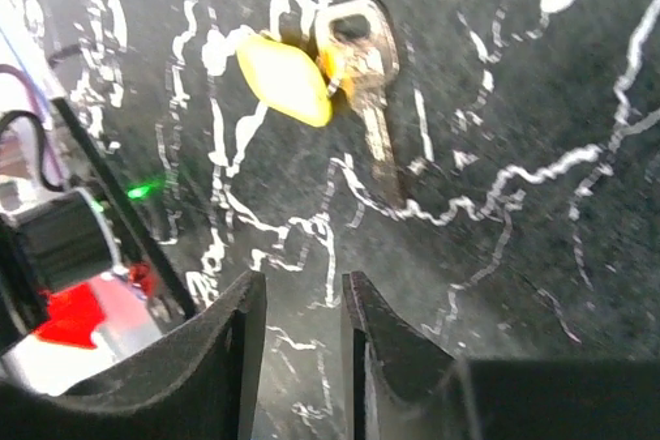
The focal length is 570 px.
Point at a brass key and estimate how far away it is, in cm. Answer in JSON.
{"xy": [358, 51], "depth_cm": 13.9}
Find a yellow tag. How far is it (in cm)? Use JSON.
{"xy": [281, 72], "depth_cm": 15.9}
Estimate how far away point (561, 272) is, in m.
0.119
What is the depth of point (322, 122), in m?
0.155
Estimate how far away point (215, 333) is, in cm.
9.7
